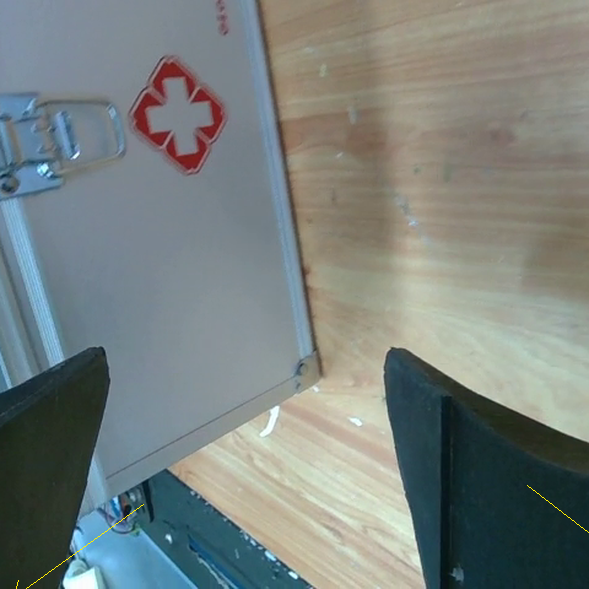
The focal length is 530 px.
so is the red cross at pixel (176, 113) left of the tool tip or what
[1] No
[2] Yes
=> [2] Yes
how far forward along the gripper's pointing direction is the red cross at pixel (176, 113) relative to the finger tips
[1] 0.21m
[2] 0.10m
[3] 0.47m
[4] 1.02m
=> [2] 0.10m
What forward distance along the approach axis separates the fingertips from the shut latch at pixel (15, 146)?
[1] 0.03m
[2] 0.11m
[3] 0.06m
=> [3] 0.06m
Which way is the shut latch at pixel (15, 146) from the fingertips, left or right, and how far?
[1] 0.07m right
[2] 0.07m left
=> [2] 0.07m left
